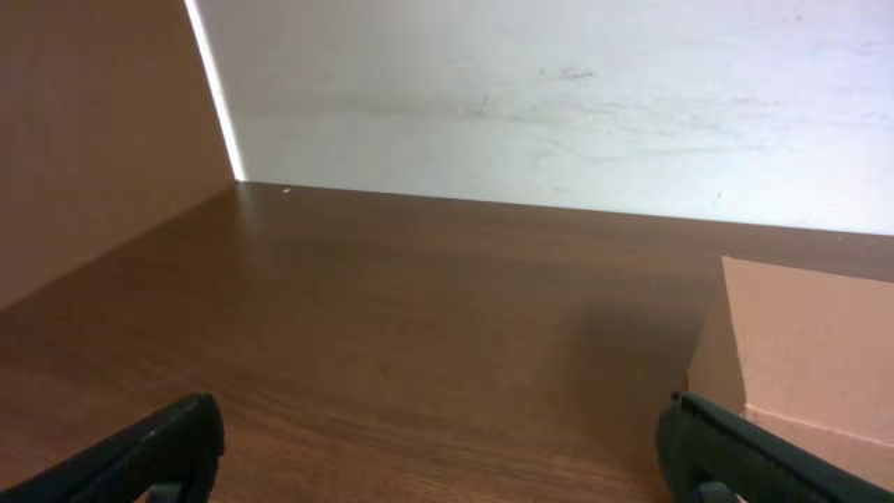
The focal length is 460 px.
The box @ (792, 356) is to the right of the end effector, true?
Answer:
Yes
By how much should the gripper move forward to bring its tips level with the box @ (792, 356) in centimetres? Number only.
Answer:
9.7
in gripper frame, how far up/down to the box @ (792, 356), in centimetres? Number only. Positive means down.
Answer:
6.4
